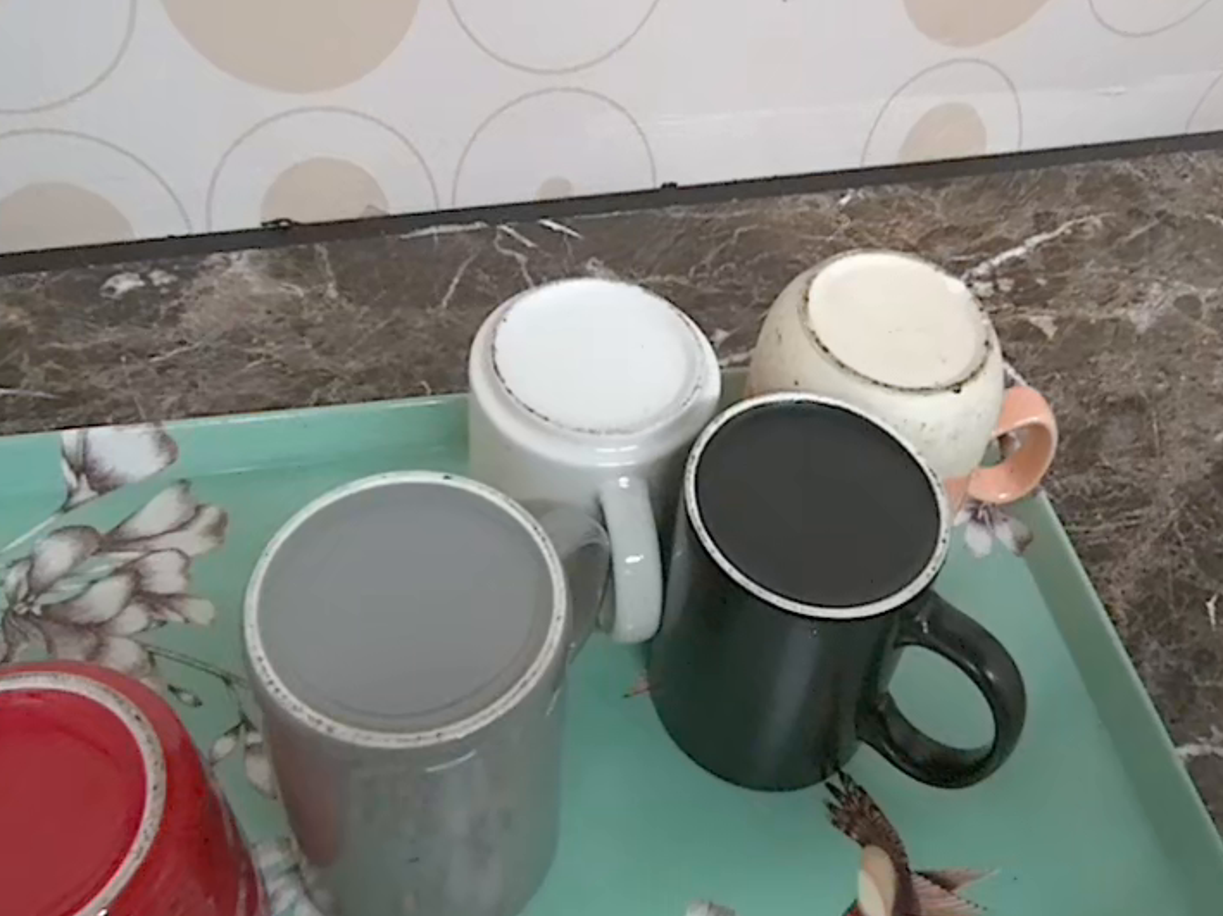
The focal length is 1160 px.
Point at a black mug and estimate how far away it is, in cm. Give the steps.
Location: (809, 532)
Edge pixels: (832, 399), (840, 770)
Apparent span = √((840 − 832)² + (770 − 399)²) = 371 px
True span ≈ 11.2 cm
Distance = focal length × true span ÷ apparent span = 1160 × 11.2 ÷ 371 = 35.0 cm
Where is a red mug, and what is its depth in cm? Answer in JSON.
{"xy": [28, 890], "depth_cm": 25.3}
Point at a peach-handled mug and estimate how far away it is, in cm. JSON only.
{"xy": [878, 330], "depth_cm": 38.9}
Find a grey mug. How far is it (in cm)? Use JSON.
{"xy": [420, 611], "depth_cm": 27.7}
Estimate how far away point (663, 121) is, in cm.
58.3
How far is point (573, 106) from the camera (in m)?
0.558
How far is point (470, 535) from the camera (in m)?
0.291
